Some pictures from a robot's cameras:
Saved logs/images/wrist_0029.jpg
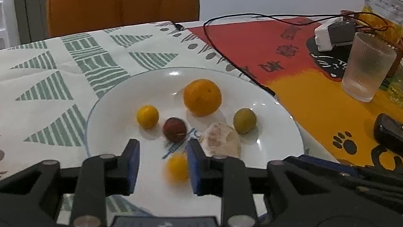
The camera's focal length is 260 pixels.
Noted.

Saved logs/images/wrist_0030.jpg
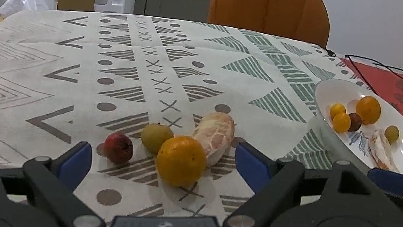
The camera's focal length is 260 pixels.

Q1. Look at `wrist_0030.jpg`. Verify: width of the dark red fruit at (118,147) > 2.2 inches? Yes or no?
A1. No

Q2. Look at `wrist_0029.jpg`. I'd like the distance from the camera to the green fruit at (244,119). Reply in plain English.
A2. Roughly 10.5 inches.

